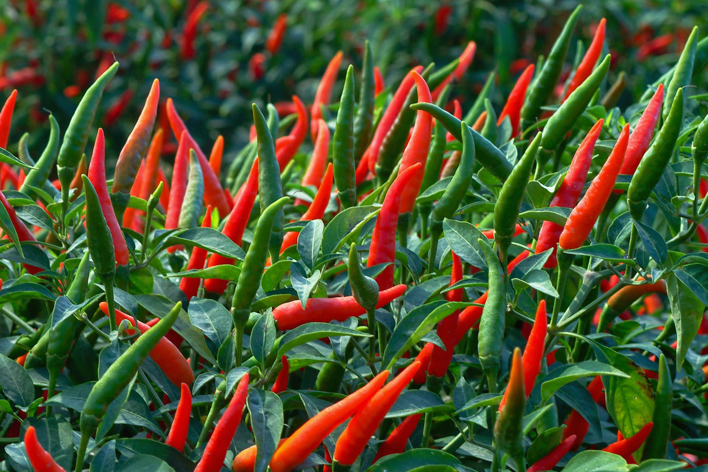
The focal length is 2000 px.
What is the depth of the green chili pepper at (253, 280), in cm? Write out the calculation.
Opposite edges: (286, 196), (236, 352)
True size ≈ 7.7 cm
Apparent size = √((286 - 236)² + (352 - 196)²) = 164 px
Depth = focal length × true size / apparent size = 2000 × 7.7 / 164 = 93.9 cm
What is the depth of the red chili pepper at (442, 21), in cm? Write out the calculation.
Opposite edges: (446, 4), (436, 34)
True size ≈ 3.7 cm
Apparent size = √((446 - 436)² + (34 - 4)²) = 32 px
Depth = focal length × true size / apparent size = 2000 × 3.7 / 32 = 231.2 cm
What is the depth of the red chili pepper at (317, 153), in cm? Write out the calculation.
Opposite edges: (324, 120), (306, 186)
True size ≈ 3.9 cm
Apparent size = √((324 - 306)² + (186 - 120)²) = 68 px
Depth = focal length × true size / apparent size = 2000 × 3.9 / 68 = 114.7 cm
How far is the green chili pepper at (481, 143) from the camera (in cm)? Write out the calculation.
Opposite edges: (421, 102), (509, 174)
True size ≈ 5.7 cm
Apparent size = √((509 - 421)² + (174 - 102)²) = 114 px
Depth = focal length × true size / apparent size = 2000 × 5.7 / 114 = 100.0 cm
